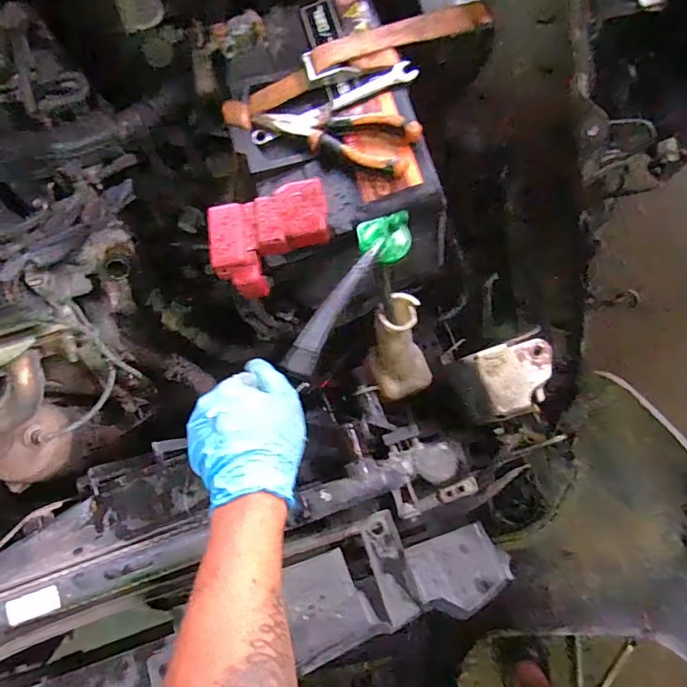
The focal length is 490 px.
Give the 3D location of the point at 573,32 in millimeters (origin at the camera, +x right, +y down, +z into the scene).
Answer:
(200, -272, 447)

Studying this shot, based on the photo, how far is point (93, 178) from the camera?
0.51 m

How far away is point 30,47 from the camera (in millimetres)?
510

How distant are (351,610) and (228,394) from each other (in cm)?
21.9

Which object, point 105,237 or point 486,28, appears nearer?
point 486,28

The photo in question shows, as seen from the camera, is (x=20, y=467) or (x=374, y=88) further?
(x=20, y=467)

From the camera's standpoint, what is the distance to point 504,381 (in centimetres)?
43.8

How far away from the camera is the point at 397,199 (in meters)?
0.43

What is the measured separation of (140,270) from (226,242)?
36.2 centimetres

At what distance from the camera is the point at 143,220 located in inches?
27.86

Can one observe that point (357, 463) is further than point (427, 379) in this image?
No

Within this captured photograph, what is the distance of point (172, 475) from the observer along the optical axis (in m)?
0.48

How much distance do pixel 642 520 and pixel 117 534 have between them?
0.87 m

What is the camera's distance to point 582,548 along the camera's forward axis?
967 millimetres

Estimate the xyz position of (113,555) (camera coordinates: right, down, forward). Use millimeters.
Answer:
(-216, 199, 449)

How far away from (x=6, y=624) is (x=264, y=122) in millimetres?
505

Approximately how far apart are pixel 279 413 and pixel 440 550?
230 mm

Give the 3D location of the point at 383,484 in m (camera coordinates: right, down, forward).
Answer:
(0.037, 0.132, 0.461)

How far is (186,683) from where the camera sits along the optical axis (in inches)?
9.75

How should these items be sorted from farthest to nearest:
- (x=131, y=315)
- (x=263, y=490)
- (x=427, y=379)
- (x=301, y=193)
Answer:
(x=131, y=315) → (x=427, y=379) → (x=301, y=193) → (x=263, y=490)

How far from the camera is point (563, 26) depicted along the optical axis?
17.78 inches

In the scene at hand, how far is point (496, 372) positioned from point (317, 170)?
0.24m

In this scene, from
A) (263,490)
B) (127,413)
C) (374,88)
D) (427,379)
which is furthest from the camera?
(127,413)
